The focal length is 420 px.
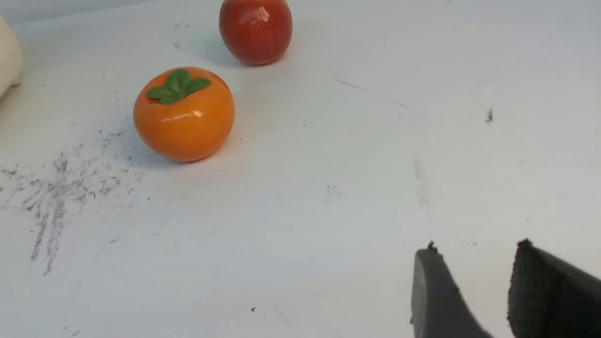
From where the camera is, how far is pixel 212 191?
13.65 inches

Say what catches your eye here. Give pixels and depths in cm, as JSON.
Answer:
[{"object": "persimmon", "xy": [184, 114], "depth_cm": 33.5}, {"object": "apple", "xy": [256, 30], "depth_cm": 44.9}]

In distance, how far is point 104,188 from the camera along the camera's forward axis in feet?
1.210

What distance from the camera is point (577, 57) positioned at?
423mm

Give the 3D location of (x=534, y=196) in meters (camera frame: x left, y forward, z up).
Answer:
(-0.156, 0.298, -0.014)

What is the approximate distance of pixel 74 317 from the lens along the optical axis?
274 mm

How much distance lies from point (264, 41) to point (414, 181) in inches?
9.35

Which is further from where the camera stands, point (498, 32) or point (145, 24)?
point (145, 24)

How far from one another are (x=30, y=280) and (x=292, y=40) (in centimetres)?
38.3

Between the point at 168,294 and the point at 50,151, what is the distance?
0.801ft

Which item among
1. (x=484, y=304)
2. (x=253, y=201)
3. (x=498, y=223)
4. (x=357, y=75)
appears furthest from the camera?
(x=357, y=75)

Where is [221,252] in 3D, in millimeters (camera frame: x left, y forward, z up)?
(61, 298, -53)

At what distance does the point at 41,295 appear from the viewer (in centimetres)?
29.1

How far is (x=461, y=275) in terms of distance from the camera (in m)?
0.259

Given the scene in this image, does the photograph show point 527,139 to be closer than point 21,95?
Yes

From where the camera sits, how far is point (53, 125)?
0.461 meters

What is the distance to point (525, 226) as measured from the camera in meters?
0.281

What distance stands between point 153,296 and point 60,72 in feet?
1.379
